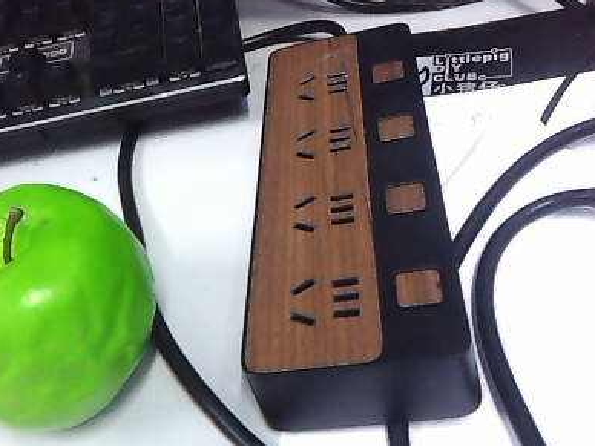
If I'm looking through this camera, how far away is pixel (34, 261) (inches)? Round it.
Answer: 8 in or so.
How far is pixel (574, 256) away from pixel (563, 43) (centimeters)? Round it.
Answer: Somewhere around 14 cm.
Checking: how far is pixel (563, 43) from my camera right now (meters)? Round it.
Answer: I'd say 0.36 m.
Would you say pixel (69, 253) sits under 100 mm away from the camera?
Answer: No.
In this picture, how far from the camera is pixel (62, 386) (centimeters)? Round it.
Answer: Looks like 21 cm.
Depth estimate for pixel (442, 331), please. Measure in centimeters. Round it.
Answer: Depth: 21 cm.
